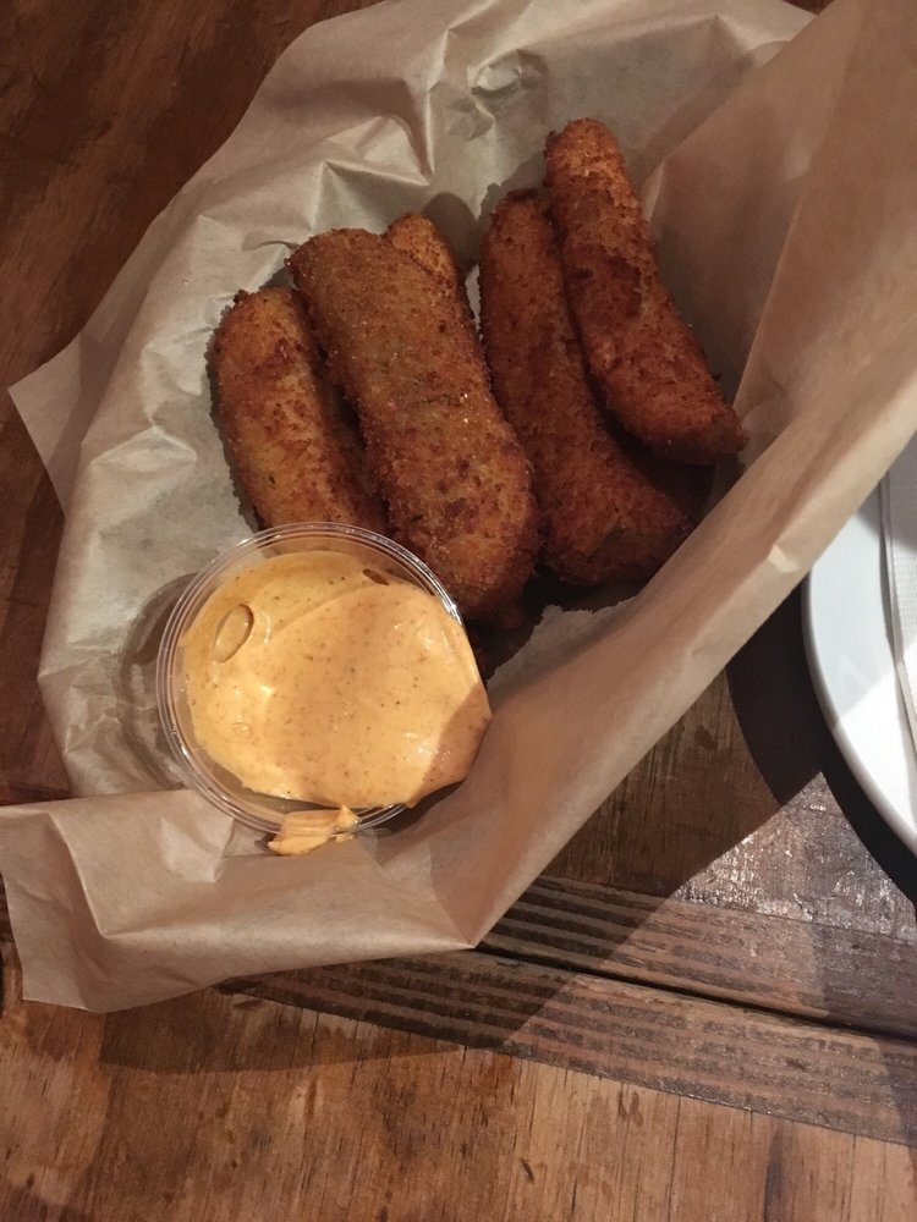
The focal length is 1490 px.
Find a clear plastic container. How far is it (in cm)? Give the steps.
Location: (191, 607)
Edge pixels: (198, 788), (338, 524)
Size in the image = sqrt((338 - 198)**2 + (788 - 524)**2) = 299 px
Real size ~ 6.2 cm
Distance = focal length * real size / size in the image = 1490 * 6.2 / 299 = 30.9 cm
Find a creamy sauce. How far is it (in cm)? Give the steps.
Location: (333, 683)
Edge pixels: (184, 637), (482, 732)
Size in the image = sqrt((482 - 184)**2 + (732 - 637)**2) = 313 px
Real size ~ 6.4 cm
Distance = focal length * real size / size in the image = 1490 * 6.4 / 313 = 30.5 cm
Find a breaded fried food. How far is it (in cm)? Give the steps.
Location: (565, 412)
Edge pixels: (495, 210), (624, 577)
Size in the image = sqrt((624 - 495)**2 + (577 - 210)**2) = 389 px
Real size ~ 8.5 cm
Distance = focal length * real size / size in the image = 1490 * 8.5 / 389 = 32.6 cm
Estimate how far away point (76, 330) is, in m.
0.352
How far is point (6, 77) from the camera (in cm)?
37.6
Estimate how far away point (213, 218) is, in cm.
32.6
